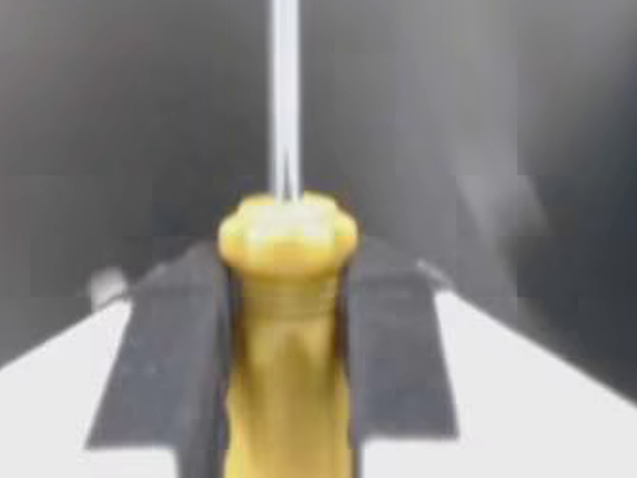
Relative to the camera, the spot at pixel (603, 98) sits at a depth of fourteen inches.
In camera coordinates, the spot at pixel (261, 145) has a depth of fourteen inches.
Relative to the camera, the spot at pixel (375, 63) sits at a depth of fifteen inches.
